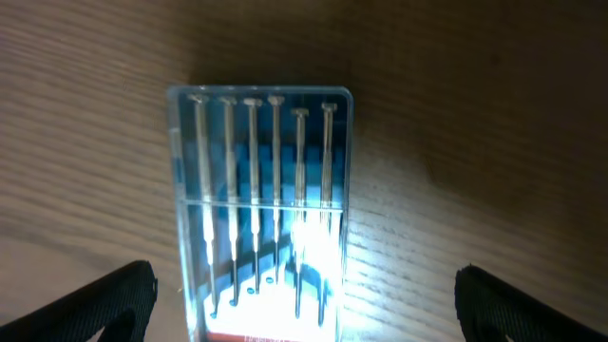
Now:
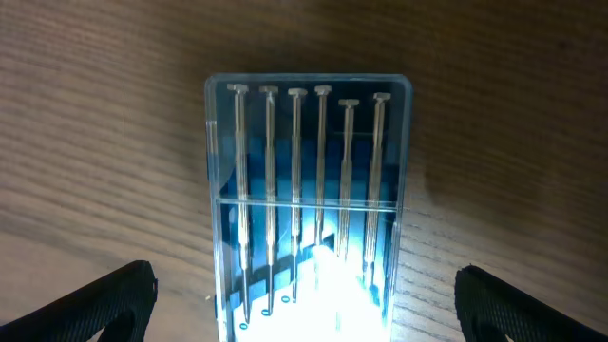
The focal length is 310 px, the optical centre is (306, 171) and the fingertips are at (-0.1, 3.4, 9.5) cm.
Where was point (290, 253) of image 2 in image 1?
[252, 248]
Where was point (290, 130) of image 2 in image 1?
[247, 137]
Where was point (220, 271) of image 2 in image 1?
[187, 265]
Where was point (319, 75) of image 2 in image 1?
[272, 87]
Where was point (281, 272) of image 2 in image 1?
[244, 265]
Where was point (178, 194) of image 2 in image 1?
[149, 195]
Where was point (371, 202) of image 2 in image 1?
[324, 203]
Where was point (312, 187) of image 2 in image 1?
[269, 188]
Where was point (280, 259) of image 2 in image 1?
[243, 254]
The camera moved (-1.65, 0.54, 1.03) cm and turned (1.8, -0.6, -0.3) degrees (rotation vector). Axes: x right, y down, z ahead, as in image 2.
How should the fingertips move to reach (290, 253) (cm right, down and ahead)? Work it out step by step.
Same point in image 1: (252, 248)
Lens distortion: small
Corrected for the turn = (252, 248) rotated by (-1.8, 0.6, 0.3) degrees = (254, 258)
Parallax in x = 254 - 290 = -36 px
Pixels from centre = 254 - 306 = -52 px
Depth = (focal length × move right - pixels from centre × move ahead) / parallax = (310 × (-1.65) - (-52) × 1.03) / (-36) = (-511.5 - (-53.56)) / (-36) = -457.94 / (-36) = 12.7 cm
Right of the camera = (x - centre x) × depth / focal length = (290 - 306) × 12.7 / 310 = -0.7 cm
Down from the camera = (y - centre y) × depth / focal length = (253 - 171) × 12.7 / 310 = 3.4 cm
From the fingertips = (right, down, depth) - fingertips = (-0.7, 3.4, 12.7) - (-0.1, 3.4, 9.5) = (-0.6, 0.0, 3.2) cm
Between the fingers? no
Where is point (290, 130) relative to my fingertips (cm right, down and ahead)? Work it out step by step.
Same point in image 1: (247, 137)
Lens distortion: small
Corrected for the turn = (247, 137) rotated by (-1.8, 0.6, 0.3) degrees = (251, 147)
Parallax in x = 251 - 290 = -39 px
Pixels from centre = 251 - 306 = -55 px
Depth = (focal length × move right - pixels from centre × move ahead) / parallax = (310 × (-1.65) - (-55) × 1.03) / (-39) = (-511.5 - (-56.65)) / (-39) = -454.85 / (-39) = 11.7 cm
Right of the camera = (x - centre x) × depth / focal length = (290 - 306) × 11.7 / 310 = -0.6 cm
Down from the camera = (y - centre y) × depth / focal length = (130 - 171) × 11.7 / 310 = -1.5 cm
From the fingertips = (right, down, depth) - fingertips = (-0.6, -1.5, 11.7) - (-0.1, 3.4, 9.5) = (-0.5, -4.9, 2.2) cm
Between the fingers? no
